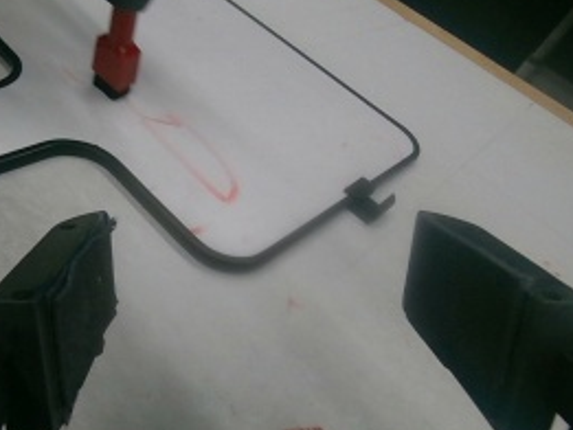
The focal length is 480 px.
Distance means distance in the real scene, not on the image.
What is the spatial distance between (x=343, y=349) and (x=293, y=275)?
0.103ft

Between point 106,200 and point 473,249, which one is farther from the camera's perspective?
point 106,200

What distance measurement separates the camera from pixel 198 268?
16.0 cm

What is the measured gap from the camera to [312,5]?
14.47 inches

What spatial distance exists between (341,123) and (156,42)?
0.10 m

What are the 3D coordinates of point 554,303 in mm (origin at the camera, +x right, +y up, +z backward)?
(38, -13, -74)

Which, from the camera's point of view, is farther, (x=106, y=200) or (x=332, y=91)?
(x=332, y=91)

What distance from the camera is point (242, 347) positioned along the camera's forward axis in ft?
0.48

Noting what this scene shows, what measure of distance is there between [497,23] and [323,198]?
1.59 m

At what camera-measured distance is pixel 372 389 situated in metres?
0.15

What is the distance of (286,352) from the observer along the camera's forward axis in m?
0.15

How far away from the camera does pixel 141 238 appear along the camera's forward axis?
15.9cm

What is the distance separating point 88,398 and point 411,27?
388mm

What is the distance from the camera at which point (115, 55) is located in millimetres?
183

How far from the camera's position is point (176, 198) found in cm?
17.3

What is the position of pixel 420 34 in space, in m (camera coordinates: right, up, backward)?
(0.106, 0.147, -0.408)

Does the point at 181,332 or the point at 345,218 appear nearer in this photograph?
the point at 181,332

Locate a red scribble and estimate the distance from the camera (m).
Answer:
(192, 159), 0.191 m
